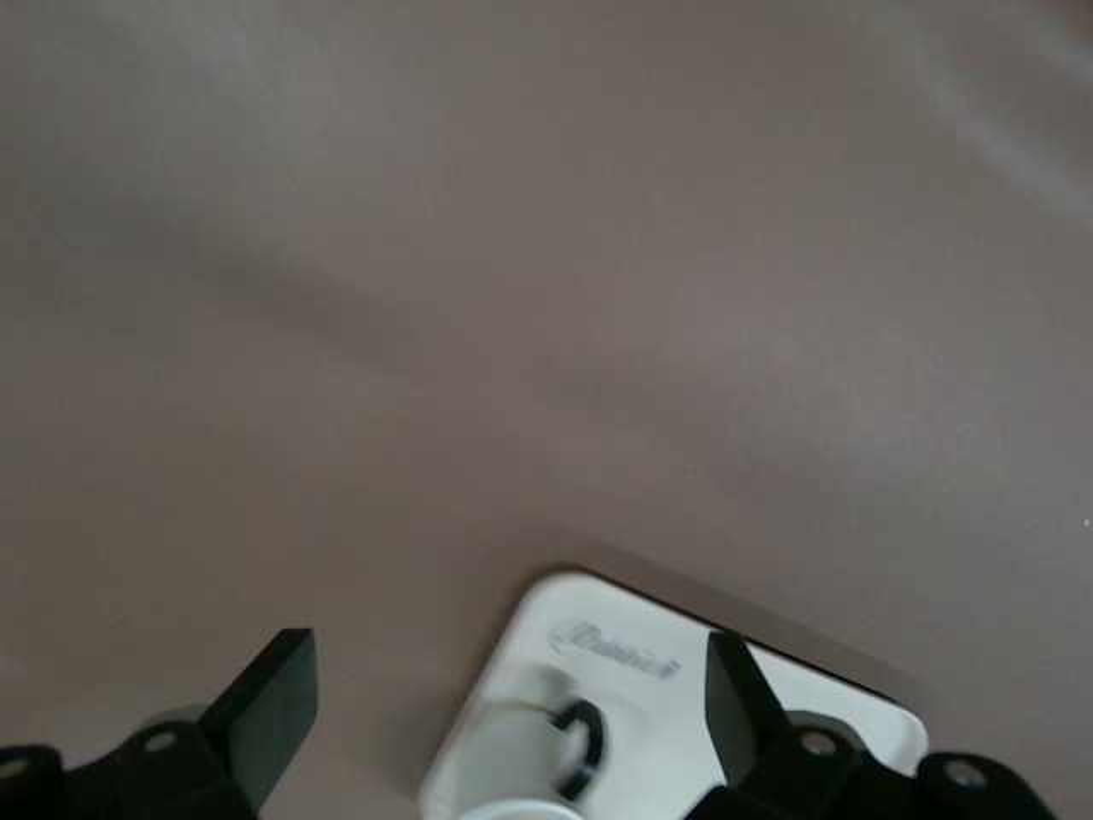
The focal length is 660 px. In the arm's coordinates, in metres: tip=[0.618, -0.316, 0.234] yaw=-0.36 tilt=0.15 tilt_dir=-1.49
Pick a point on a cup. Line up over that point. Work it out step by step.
Cup: pixel (530, 764)
Where the gripper would land: (508, 433)
Error right in the image ≈ 0.007 m
Error up in the image ≈ -0.188 m
Image right, in the arm's axes = (cos(yaw), sin(yaw)) = (cos(-0.36), sin(-0.36)) = (0.936, -0.352)
Image up, in the arm's axes = (-sin(yaw), cos(yaw)) = (0.352, 0.936)
Move = error right × image right + error up × image up = 0.007 × (0.936, -0.352) + (-0.188) × (0.352, 0.936) = (-0.060, -0.178) m
Goal = tip + move = (0.618, -0.316) + (-0.060, -0.178) = (0.558, -0.494) m
Distance to move = √((-0.060)² + (-0.178)²) = 0.188 m
Lined up before the move (within 0.02 m)? 0.188 ≥ 0.02, so no
